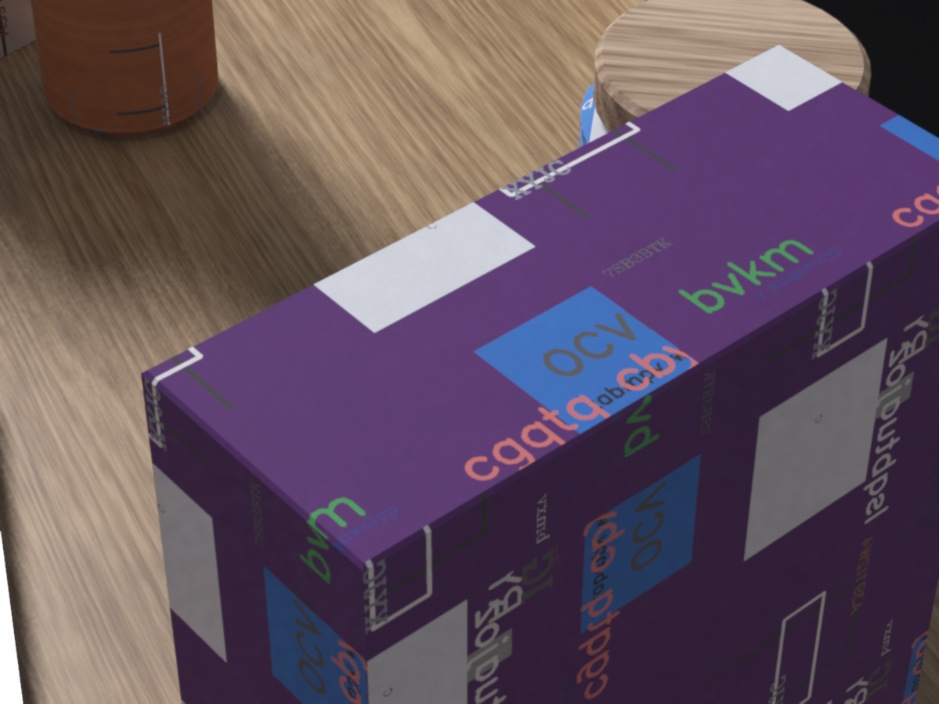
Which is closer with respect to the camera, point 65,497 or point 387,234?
point 65,497

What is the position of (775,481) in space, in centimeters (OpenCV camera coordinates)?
(5.7, 2.4, 43.5)

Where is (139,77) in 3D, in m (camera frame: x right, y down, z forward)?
(-0.113, -0.094, 0.804)

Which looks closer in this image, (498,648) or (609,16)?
(498,648)

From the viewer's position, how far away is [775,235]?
42.4 cm

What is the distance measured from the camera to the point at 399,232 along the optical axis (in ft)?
2.575

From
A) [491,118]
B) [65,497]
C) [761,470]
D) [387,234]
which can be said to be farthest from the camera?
[491,118]

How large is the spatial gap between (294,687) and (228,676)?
0.026 m

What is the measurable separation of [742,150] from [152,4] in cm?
38.8

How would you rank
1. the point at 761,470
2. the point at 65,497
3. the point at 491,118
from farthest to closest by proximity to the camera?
the point at 491,118, the point at 65,497, the point at 761,470

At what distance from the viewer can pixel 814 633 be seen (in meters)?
0.480

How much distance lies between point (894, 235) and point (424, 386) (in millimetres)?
94

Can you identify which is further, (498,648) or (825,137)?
(825,137)

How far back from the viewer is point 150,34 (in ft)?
2.608

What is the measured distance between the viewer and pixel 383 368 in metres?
0.396

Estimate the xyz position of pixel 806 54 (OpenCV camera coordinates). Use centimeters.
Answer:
(8.8, -7.8, 61.3)

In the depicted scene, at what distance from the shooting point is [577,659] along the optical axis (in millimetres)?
420

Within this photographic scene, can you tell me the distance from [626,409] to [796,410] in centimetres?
5.0

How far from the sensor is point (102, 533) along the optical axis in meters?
0.678

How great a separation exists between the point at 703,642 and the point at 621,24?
226 millimetres

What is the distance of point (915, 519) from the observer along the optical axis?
484 mm

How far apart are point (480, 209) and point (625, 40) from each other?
0.658ft

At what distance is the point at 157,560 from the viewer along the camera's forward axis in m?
0.670
